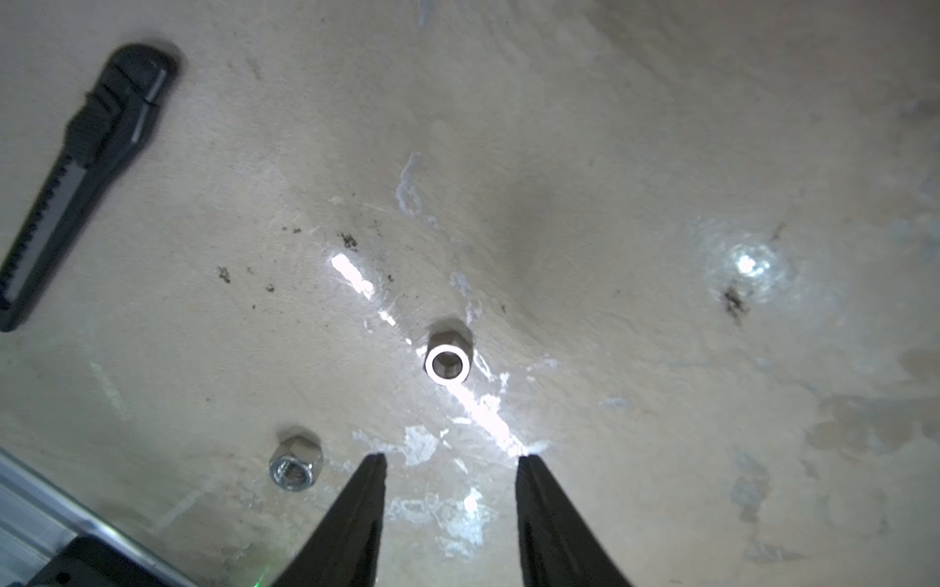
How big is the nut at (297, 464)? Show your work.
True size ≈ 1.9 cm
Edges: (275, 451), (317, 476)
Size in the image = √((317 − 275)² + (476 − 451)²) = 49 px
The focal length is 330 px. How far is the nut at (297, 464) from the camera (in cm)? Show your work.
Distance from the camera = focal length × true size ÷ size in the image = 330 × 1.9 ÷ 49 = 12.8 cm
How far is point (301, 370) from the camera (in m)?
0.127
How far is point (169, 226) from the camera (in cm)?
11.2
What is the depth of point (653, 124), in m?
0.095
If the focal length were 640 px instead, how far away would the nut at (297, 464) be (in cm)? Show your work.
Distance from the camera = focal length × true size ÷ size in the image = 640 × 1.9 ÷ 49 = 24.8 cm
